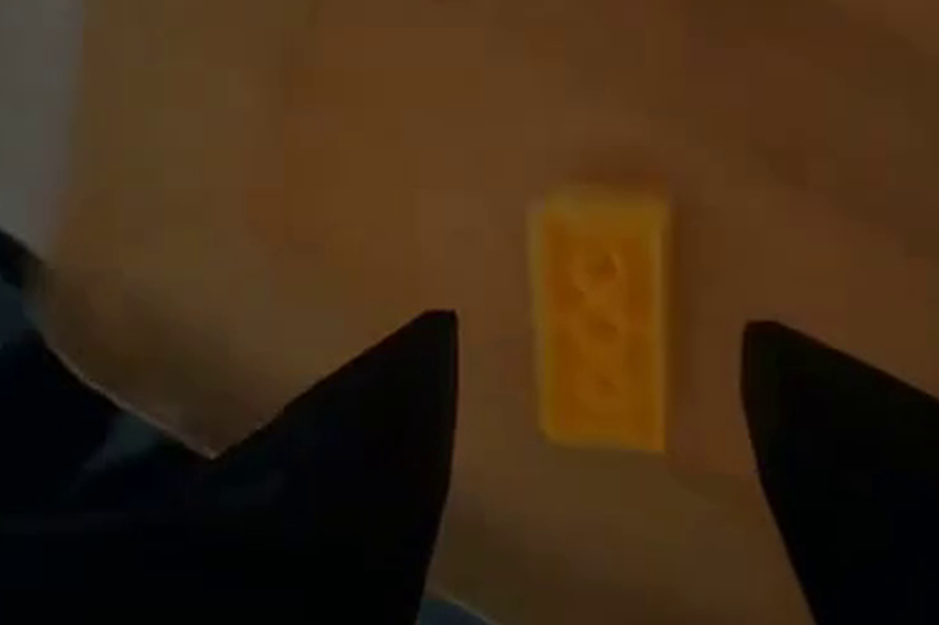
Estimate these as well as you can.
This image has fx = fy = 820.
gripper pushed 7.6 inches where it points... still short of the yellow brick? Write 1 for yes and 0 for no.
Answer:
0
